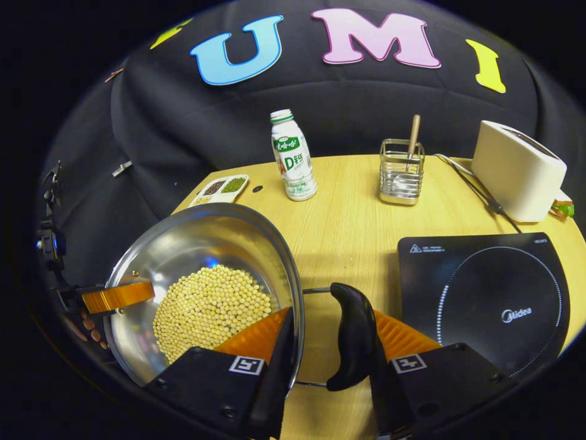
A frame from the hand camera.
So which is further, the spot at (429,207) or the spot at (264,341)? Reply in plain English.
The spot at (429,207) is more distant.
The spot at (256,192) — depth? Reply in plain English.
That's 493 millimetres.
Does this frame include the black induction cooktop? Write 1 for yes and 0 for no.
1
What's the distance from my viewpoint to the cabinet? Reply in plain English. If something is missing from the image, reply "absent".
absent
